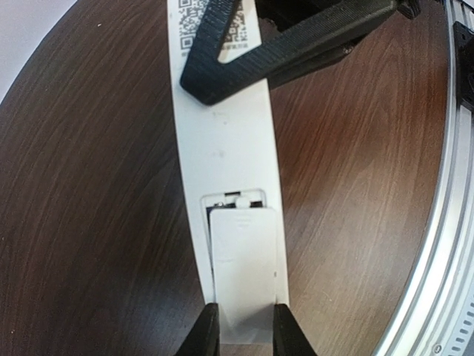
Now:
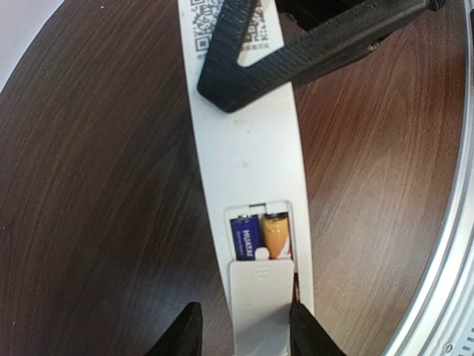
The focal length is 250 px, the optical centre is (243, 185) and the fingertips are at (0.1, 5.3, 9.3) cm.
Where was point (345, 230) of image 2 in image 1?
[331, 238]
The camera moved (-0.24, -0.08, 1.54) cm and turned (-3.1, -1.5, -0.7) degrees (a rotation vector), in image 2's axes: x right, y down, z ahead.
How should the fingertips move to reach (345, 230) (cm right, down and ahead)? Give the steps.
In image 1: (331, 238)
Lens distortion: small
Corrected for the turn = (331, 238) rotated by (3.1, 1.5, 0.7) degrees = (337, 226)
Parallax in x = 337 - 345 = -8 px, too small to triangulate
Estimated depth: about 20.3 cm
Right of the camera: about 8.9 cm
Down from the camera: about 3.9 cm
From the fingertips = (right, down, depth) - fingertips = (8.9, 3.9, 20.3) - (0.1, 5.3, 9.3) = (8.8, -1.4, 11.0) cm
Would the fingertips close on that exact spot? no
